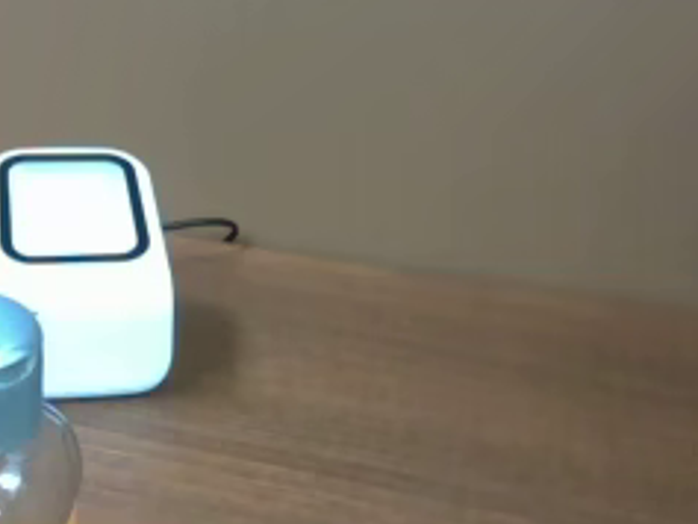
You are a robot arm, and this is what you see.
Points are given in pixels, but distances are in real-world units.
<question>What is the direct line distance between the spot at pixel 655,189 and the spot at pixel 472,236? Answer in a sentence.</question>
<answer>Taking depth into account, the spot at pixel 655,189 and the spot at pixel 472,236 are 111 mm apart.</answer>
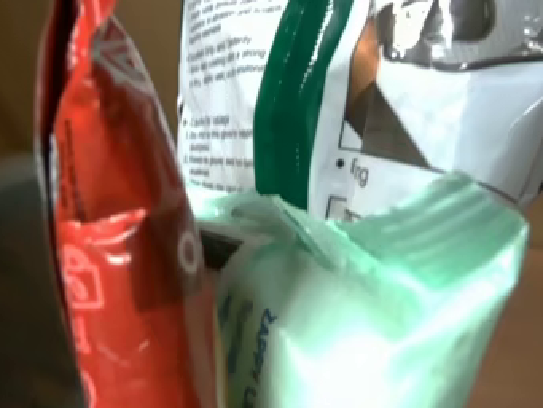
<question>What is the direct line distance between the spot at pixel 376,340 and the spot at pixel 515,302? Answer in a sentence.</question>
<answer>Taking depth into account, the spot at pixel 376,340 and the spot at pixel 515,302 are 584 mm apart.</answer>
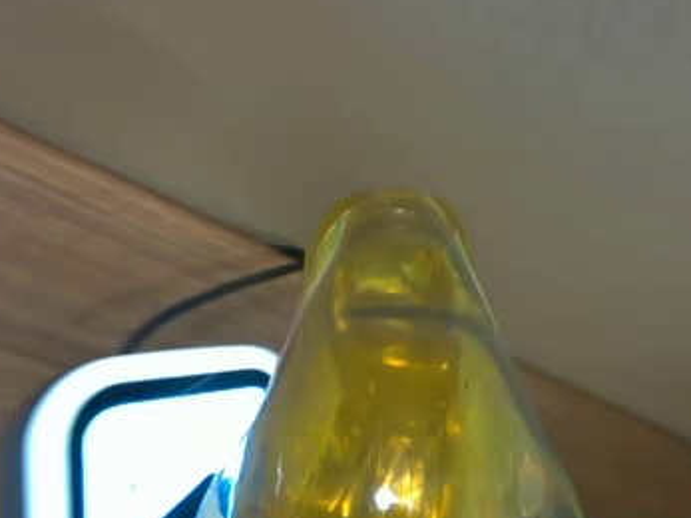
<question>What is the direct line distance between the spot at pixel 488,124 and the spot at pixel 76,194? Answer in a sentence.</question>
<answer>Taking depth into account, the spot at pixel 488,124 and the spot at pixel 76,194 are 189 mm apart.</answer>
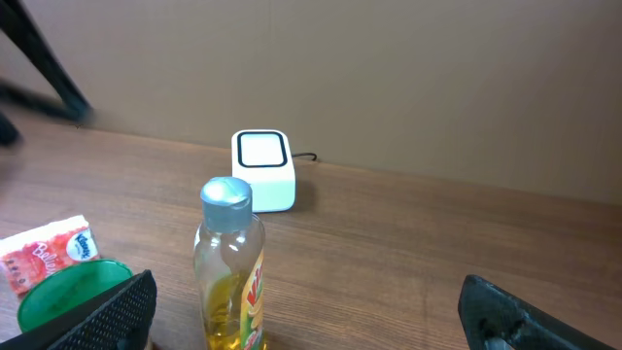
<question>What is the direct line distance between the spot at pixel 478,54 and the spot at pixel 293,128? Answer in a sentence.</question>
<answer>Taking depth into account, the spot at pixel 478,54 and the spot at pixel 293,128 are 347 mm apart.</answer>
